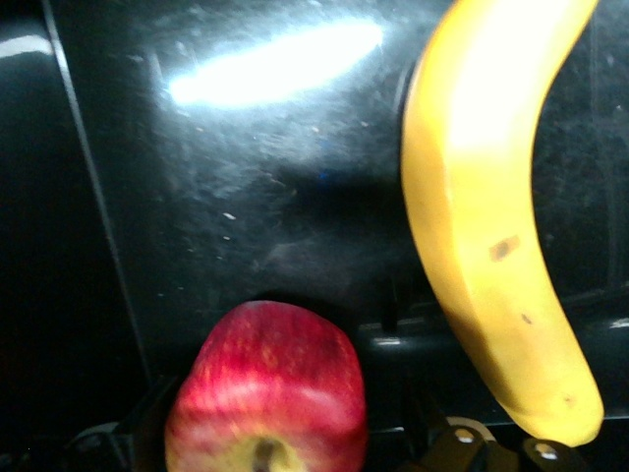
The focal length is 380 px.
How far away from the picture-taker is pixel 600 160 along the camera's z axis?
0.147 metres

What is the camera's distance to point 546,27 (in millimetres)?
109

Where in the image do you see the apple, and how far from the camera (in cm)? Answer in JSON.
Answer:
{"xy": [267, 390], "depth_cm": 12.0}

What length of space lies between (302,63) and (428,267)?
0.090 metres

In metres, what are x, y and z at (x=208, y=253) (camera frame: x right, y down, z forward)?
(-0.047, 0.006, 0.165)

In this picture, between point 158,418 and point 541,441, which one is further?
point 158,418

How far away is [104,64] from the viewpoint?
0.144 m

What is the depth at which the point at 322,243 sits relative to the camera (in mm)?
162

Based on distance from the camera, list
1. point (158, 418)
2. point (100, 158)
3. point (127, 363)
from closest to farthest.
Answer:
point (158, 418) < point (100, 158) < point (127, 363)

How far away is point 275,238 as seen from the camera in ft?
0.531

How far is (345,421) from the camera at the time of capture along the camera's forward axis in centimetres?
12.4

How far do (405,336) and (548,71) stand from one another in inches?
4.54

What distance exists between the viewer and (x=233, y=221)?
160 millimetres

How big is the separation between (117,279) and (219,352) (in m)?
0.069

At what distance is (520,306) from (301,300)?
0.284 ft

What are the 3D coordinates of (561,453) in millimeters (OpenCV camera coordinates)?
(60, 53, 93)

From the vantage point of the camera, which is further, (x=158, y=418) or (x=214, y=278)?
(x=214, y=278)

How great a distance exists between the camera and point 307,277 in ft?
0.546
